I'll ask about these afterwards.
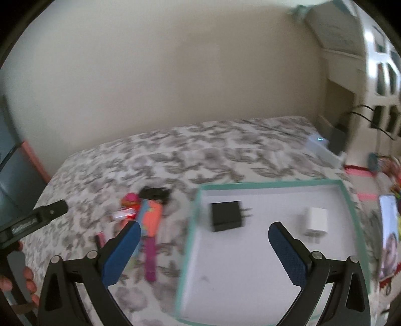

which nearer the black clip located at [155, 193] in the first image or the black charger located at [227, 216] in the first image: The black charger
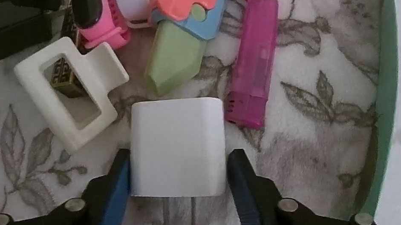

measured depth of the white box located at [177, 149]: 10.6 centimeters
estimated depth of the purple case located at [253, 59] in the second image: 13.2 centimeters
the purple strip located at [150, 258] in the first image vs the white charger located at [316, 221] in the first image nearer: The white charger
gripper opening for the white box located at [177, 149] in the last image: 4.1 centimeters
